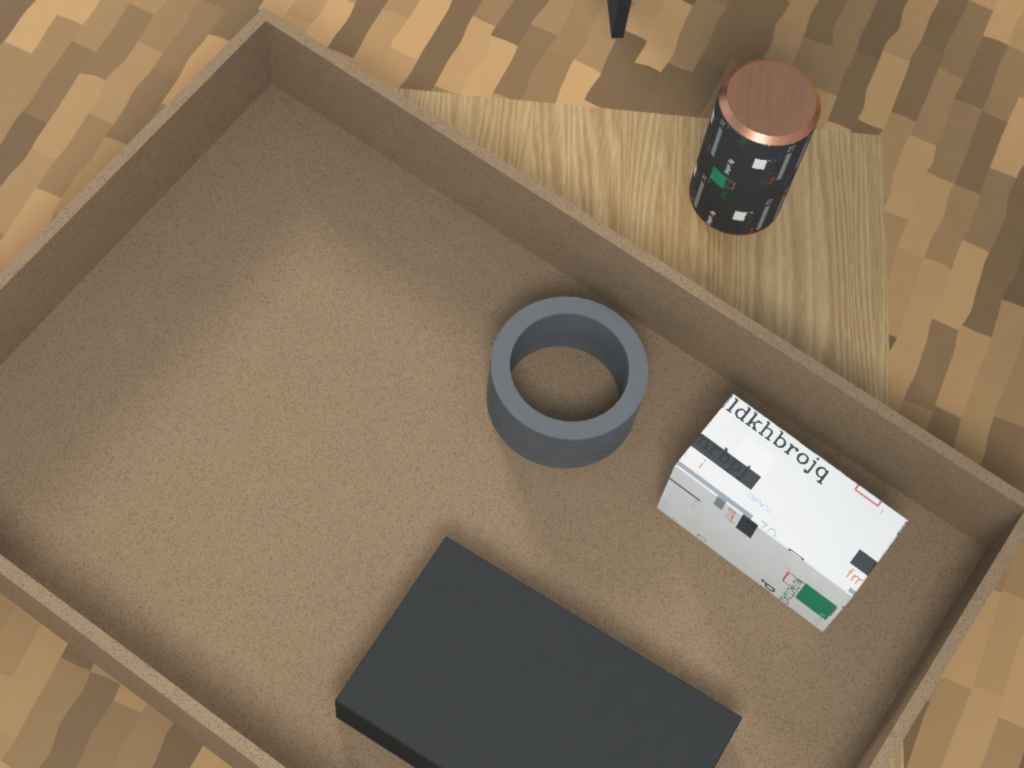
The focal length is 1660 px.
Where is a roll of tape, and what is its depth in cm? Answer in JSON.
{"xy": [580, 334], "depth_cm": 108.8}
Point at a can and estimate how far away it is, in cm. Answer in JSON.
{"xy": [753, 146], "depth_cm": 105.4}
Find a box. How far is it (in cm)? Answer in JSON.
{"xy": [519, 683], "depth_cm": 96.4}
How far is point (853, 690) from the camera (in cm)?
102.2
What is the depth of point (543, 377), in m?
1.10
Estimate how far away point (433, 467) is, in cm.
106.3
